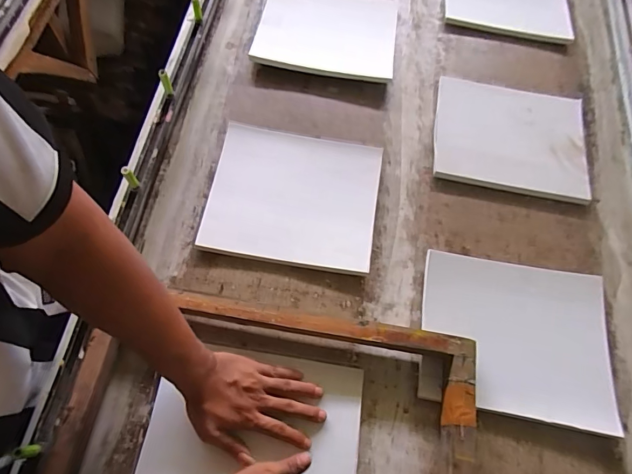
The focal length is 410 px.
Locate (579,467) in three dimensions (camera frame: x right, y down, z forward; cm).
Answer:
(34.4, 30.2, 54.2)

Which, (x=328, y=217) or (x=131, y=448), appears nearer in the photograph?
(x=131, y=448)

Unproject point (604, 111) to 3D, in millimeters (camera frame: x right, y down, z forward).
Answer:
(534, -231, 797)

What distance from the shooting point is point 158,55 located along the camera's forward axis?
133.6 cm

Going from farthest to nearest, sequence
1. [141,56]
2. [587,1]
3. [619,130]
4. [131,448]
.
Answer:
[141,56]
[587,1]
[619,130]
[131,448]

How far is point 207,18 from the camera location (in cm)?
79.8

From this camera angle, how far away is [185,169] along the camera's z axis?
677mm

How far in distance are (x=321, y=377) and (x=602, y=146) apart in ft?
2.140

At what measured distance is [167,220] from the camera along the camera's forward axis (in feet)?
2.115

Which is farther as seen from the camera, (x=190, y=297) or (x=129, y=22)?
(x=129, y=22)

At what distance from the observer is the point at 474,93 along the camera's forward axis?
784mm

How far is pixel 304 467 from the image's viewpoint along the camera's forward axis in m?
0.488

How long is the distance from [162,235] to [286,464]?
0.373 metres

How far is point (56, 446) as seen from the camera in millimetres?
467

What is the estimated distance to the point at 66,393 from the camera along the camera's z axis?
1.651 feet

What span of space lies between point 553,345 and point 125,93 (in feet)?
4.210

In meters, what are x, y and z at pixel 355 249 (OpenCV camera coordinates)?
(0.060, 0.020, 0.639)

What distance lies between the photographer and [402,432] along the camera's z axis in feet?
1.797

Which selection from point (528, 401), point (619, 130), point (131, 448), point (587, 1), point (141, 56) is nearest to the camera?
point (131, 448)

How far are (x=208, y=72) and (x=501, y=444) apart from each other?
76.1cm

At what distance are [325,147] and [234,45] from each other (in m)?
0.284

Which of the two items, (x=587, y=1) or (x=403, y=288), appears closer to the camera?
(x=403, y=288)

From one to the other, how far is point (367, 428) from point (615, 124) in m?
0.705
